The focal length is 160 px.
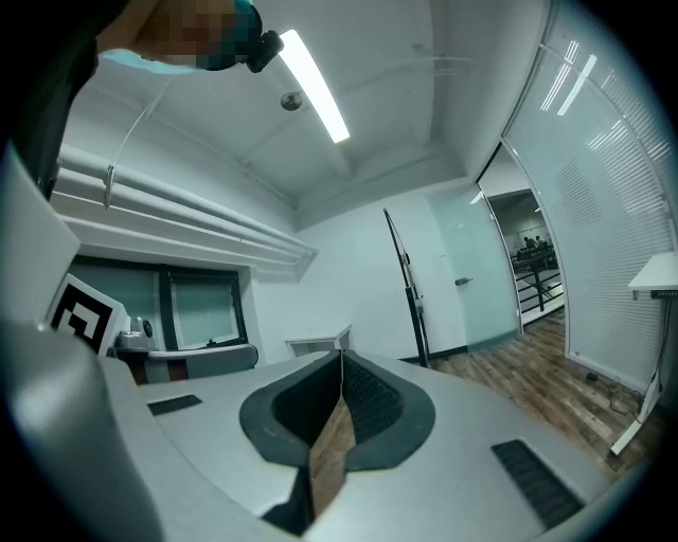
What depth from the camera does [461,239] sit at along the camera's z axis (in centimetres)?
188.6

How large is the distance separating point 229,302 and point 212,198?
1316 millimetres

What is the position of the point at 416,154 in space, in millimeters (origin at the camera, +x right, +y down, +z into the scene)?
(1348, -2081, 2281)

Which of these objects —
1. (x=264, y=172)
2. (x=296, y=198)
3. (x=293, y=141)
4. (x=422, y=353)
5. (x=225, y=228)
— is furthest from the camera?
(x=296, y=198)

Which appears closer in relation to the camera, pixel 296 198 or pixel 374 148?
pixel 374 148

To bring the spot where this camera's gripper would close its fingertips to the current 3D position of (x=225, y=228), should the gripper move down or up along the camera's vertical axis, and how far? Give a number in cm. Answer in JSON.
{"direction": "up", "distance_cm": 48.3}

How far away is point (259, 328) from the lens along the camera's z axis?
1.750 meters

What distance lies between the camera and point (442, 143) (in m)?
2.114

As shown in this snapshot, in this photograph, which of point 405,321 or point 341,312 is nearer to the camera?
point 405,321

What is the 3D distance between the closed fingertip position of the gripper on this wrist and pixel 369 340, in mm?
2427

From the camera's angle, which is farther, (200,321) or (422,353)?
(200,321)

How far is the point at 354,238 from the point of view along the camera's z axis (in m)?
2.481

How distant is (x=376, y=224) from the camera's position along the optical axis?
2.368m

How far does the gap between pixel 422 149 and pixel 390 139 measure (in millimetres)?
617

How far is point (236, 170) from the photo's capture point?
6.188 ft

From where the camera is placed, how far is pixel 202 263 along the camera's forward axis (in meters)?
1.424

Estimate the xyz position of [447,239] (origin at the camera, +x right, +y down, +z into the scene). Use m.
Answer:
(1.494, -0.450, 1.963)

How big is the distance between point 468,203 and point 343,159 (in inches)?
81.04

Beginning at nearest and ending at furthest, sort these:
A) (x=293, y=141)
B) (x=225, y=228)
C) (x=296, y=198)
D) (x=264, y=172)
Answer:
(x=225, y=228) < (x=293, y=141) < (x=264, y=172) < (x=296, y=198)

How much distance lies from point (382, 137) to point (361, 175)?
2.464 feet

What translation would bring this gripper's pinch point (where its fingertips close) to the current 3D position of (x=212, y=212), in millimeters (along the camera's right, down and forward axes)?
(-1038, -543, 952)

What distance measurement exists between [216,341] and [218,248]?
3.566ft

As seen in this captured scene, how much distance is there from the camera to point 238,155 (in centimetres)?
177.8

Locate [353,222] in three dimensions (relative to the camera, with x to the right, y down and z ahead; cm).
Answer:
(21.1, -79.6, 251.4)

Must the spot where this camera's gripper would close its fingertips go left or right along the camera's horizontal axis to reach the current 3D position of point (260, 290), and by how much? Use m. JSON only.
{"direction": "left", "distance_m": 1.029}

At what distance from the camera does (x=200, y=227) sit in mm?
1172

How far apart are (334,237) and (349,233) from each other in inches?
10.33
